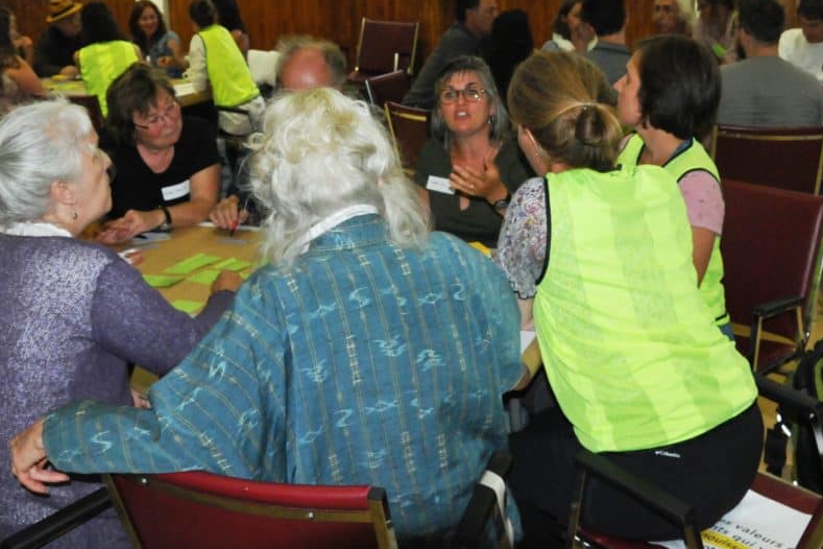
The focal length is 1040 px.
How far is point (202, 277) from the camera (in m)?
2.733
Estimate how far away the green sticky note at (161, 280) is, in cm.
270.7
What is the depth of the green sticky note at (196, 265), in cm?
285.3
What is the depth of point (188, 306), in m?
2.500
